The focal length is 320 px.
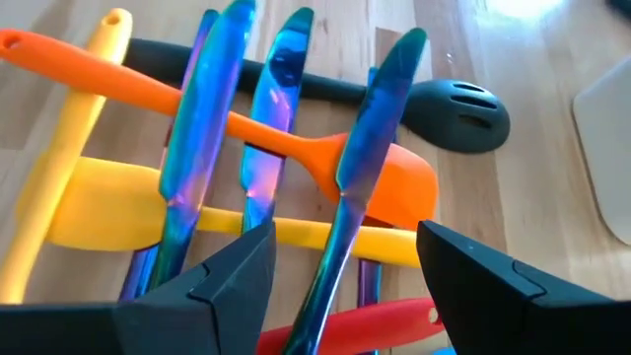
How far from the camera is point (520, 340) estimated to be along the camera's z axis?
0.197ft

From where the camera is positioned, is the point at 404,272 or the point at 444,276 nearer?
the point at 444,276

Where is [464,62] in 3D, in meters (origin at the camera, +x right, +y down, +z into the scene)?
(0.110, -0.087, 0.242)

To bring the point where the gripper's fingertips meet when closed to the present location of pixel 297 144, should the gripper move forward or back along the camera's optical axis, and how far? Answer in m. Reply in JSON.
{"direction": "forward", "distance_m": 0.038}

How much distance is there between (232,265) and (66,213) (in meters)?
0.099

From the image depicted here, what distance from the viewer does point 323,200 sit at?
0.591ft

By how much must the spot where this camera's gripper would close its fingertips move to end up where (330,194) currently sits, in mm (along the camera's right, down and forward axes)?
(-6, -10, 40)

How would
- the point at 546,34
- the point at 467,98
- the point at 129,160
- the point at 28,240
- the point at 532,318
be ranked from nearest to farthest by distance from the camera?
the point at 532,318 → the point at 28,240 → the point at 129,160 → the point at 467,98 → the point at 546,34

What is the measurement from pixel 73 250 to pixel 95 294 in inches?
0.91

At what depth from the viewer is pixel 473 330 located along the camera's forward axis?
75 mm

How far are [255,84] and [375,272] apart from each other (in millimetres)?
127

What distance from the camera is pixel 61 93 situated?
0.170 m

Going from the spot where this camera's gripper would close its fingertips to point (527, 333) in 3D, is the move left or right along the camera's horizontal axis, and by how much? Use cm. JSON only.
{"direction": "right", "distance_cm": 2.8}

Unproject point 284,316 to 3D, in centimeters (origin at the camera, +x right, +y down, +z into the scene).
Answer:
(-1.8, 6.8, 15.5)

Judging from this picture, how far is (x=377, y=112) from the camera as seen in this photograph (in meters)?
0.158

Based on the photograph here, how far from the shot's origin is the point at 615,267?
0.677 ft

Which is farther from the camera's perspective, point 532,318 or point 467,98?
point 467,98

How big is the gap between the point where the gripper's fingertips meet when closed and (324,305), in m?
0.037

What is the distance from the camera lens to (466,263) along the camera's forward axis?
0.077m

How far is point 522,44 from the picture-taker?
0.866 feet

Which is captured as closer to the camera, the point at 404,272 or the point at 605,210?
the point at 404,272

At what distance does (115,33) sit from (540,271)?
0.194 meters

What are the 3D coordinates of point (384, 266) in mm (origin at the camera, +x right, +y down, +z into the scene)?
(34, 49, 174)

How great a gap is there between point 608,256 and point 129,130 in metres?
0.305

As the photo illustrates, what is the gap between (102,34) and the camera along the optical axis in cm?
15.2

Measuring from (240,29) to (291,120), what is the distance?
5.0cm

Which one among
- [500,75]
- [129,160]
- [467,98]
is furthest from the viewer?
[500,75]
